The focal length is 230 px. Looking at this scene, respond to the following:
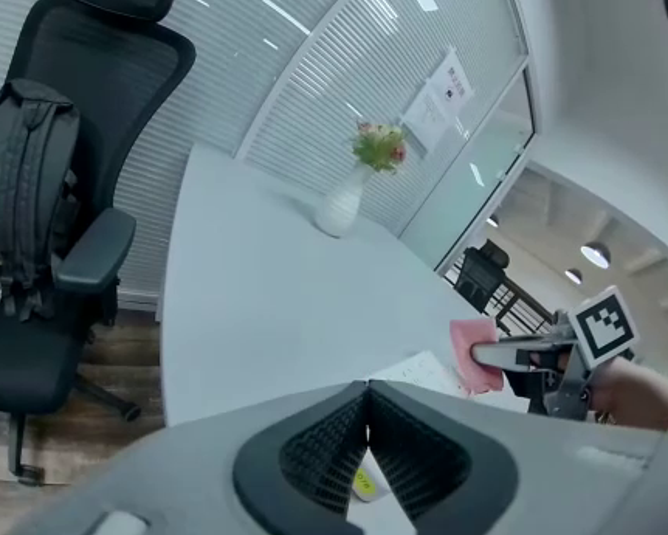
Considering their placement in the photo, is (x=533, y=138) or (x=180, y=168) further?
(x=533, y=138)

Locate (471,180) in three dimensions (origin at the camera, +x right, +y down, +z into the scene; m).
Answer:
(1.074, -0.698, 1.577)

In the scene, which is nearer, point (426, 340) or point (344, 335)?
point (344, 335)

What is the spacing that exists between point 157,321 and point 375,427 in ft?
3.892

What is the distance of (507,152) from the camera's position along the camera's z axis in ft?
5.349

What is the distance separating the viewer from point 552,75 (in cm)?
114.5

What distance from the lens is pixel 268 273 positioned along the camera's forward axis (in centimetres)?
32.0

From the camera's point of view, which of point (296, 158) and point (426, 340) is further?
point (296, 158)

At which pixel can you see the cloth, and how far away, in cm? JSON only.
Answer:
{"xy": [464, 337], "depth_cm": 28.0}

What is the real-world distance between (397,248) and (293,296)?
767 millimetres

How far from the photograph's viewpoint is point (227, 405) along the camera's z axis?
0.148 m

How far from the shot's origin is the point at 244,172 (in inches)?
27.45

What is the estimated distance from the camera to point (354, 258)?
0.568 m

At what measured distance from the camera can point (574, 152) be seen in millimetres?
1437

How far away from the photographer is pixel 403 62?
80.1cm

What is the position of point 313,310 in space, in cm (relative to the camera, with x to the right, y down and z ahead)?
(-2.7, 5.6, 30.1)

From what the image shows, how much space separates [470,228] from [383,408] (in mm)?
2329

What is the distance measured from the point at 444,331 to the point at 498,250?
6.086 feet
